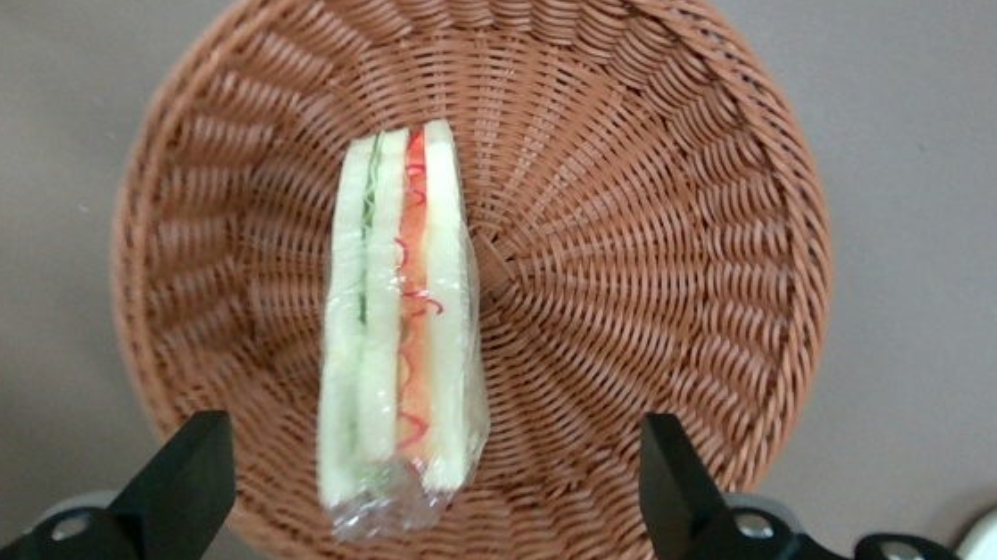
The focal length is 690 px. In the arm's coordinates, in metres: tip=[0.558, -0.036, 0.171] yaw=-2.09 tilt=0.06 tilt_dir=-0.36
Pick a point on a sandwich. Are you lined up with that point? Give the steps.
Sandwich: at (398, 318)
Where the gripper would land: (459, 328)
Error right in the picture ≈ -0.021 m
Error up in the picture ≈ 0.004 m
Picture right, in the arm's axes = (cos(yaw), sin(yaw)) = (cos(-2.09), sin(-2.09)) = (-0.496, -0.868)
Picture up, in the arm's axes = (-sin(yaw), cos(yaw)) = (0.868, -0.496)
Move = error right · picture right + error up · picture up = -0.021 · (-0.496, -0.868) + 0.004 · (0.868, -0.496) = (0.014, 0.016) m
New position = tip + move = (0.558, -0.036) + (0.014, 0.016) = (0.572, -0.020) m
Length of the move = √(0.014² + 0.016²) = 0.021 m
Lined up (within 0.02 m)? 0.021 ≥ 0.02, so no
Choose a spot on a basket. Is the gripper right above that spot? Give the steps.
Basket: at (757, 195)
Where the gripper would land: (459, 328)
Error right in the picture ≈ 0.122 m
Error up in the picture ≈ 0.040 m
Picture right, in the arm's axes = (cos(yaw), sin(yaw)) = (cos(-2.09), sin(-2.09)) = (-0.496, -0.868)
Picture up, in the arm's axes = (-sin(yaw), cos(yaw)) = (0.868, -0.496)
Move = error right · picture right + error up · picture up = 0.122 · (-0.496, -0.868) + 0.040 · (0.868, -0.496) = (-0.026, -0.126) m
New position = tip + move = (0.558, -0.036) + (-0.026, -0.126) = (0.532, -0.162) m
Length of the move = √((-0.026)² + (-0.126)²) = 0.129 m
Lined up (within 0.02 m)? 0.129 ≥ 0.02, so no
